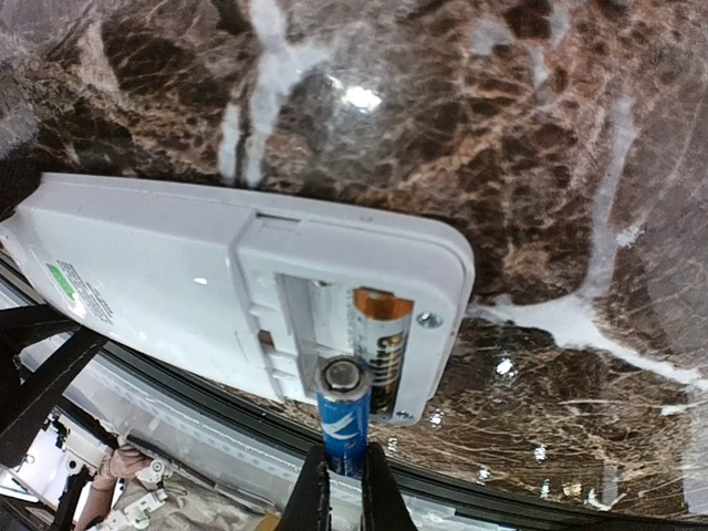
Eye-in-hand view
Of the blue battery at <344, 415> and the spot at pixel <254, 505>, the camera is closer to the blue battery at <344, 415>.
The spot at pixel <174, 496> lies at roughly 74.9 centimetres from the camera.
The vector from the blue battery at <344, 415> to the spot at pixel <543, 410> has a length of 6.0 centimetres.
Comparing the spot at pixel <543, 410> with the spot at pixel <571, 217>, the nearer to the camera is the spot at pixel <571, 217>.
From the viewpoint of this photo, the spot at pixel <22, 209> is 6.8 centimetres away.
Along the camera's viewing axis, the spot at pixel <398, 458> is 14.7 centimetres out.
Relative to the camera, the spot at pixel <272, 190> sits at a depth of 6.5 centimetres.
